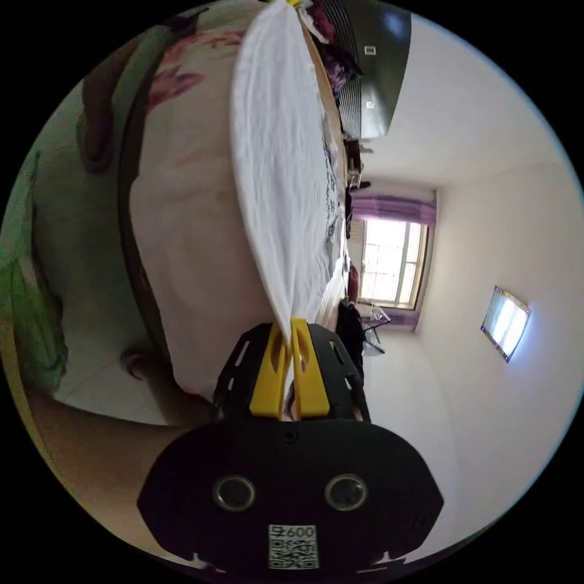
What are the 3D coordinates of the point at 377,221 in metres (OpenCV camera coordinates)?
(2.852, -2.507, 4.758)

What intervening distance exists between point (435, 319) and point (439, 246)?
2.236 metres

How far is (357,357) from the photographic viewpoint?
3.709 ft

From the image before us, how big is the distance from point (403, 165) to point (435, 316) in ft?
14.085

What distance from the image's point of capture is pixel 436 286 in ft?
13.653

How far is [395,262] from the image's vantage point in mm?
5099

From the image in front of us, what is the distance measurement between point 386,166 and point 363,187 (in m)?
1.453

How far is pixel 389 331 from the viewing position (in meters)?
5.608

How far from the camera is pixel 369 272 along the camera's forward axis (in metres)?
5.506

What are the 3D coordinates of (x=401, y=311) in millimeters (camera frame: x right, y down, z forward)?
(4032, 433, 5346)

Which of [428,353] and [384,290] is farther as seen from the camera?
[384,290]

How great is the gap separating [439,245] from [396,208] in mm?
1761

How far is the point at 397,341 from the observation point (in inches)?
200.71

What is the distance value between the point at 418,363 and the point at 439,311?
1.663 m

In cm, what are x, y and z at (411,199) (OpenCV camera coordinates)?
(382.6, -311.2, 399.2)

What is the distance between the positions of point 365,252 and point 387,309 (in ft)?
6.988

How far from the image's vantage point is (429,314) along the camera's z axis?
4.494 m

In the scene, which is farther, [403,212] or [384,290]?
[384,290]

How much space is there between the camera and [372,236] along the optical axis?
500.9 centimetres

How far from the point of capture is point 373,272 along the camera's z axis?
5.464 meters
